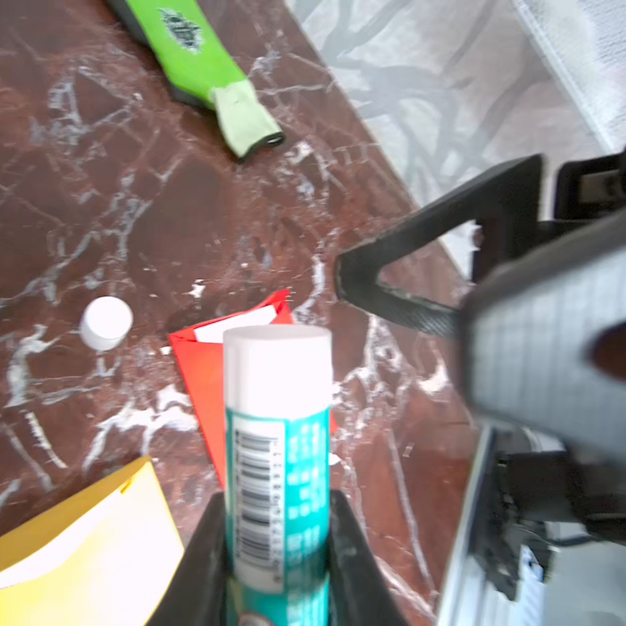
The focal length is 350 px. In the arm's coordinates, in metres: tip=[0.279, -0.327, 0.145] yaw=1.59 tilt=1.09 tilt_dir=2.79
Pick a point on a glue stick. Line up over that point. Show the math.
Glue stick: pixel (276, 434)
Spot straight below the gripper: (279, 510)
Error right in the picture ≈ -0.023 m
Error up in the picture ≈ 0.010 m
Picture right, in the arm's axes = (cos(yaw), sin(yaw)) = (cos(1.59), sin(1.59)) = (-0.019, 1.000)
Picture up, in the arm's axes = (-sin(yaw), cos(yaw)) = (-1.000, -0.019)
Move = error right × picture right + error up × picture up = -0.023 × (-0.019, 1.000) + 0.010 × (-1.000, -0.019) = (-0.010, -0.023) m
Target = tip + move = (0.279, -0.327) + (-0.010, -0.023) = (0.269, -0.350) m
Length of the move = √((-0.010)² + (-0.023)²) = 0.025 m
Already lined up (within 0.02 m)? 0.025 ≥ 0.02, so no
